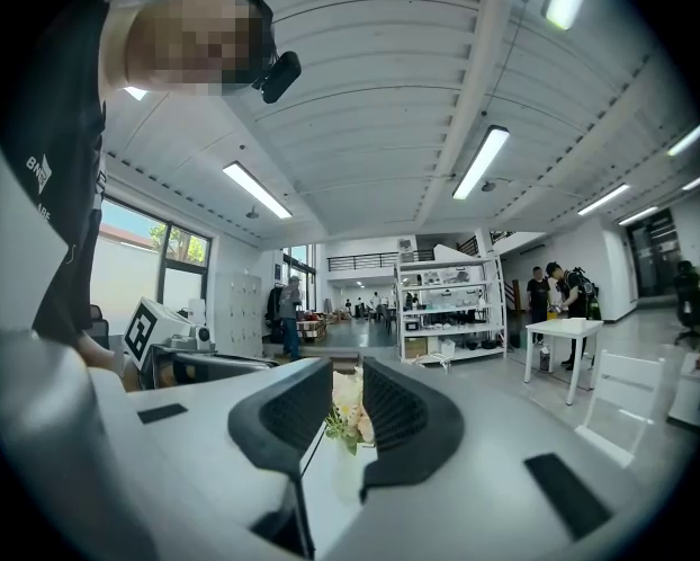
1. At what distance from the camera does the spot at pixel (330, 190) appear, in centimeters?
236.6 cm
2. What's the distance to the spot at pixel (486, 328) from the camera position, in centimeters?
255.0 cm
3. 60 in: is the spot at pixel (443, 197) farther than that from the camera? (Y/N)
Y
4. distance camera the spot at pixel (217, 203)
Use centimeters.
227.0 cm
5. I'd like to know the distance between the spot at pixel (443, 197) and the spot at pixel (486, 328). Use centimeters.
247.2 cm
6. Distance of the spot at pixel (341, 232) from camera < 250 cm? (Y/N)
N
